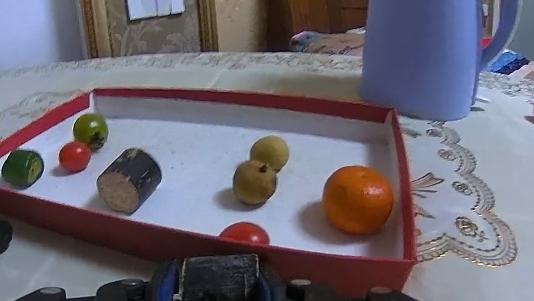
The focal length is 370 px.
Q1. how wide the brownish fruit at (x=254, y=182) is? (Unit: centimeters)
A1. About 2.9 cm.

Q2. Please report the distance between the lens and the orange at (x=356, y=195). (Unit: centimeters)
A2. It's about 20.0 cm away.

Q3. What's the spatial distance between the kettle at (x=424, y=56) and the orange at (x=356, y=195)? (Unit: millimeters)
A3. My estimate is 249 mm.

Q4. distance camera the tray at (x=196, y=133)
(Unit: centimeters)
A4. The tray at (x=196, y=133) sits about 34.7 cm away.

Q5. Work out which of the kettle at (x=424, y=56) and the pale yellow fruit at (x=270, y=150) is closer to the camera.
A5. The pale yellow fruit is nearer the lens.

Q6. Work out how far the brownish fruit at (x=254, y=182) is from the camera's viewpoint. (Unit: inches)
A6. 9.1 in, roughly.

